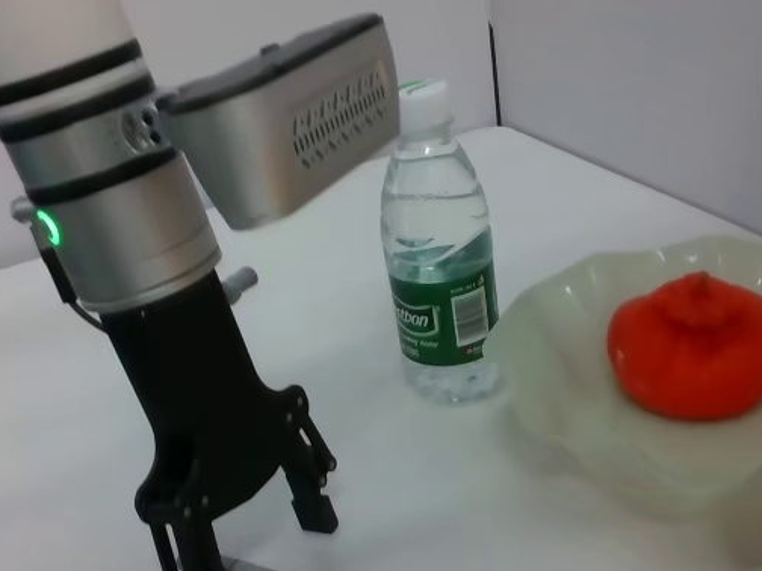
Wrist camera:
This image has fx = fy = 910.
To slide the bottle at [436, 230] horizontally in the image until it touches the red-orange wrinkled orange at [694, 346], which way does the bottle at [436, 230] move, right or left?

right

Would light from a torch held at the red-orange wrinkled orange at [694, 346] have to travel left or right across the picture to reach the bottle at [436, 230]?

left

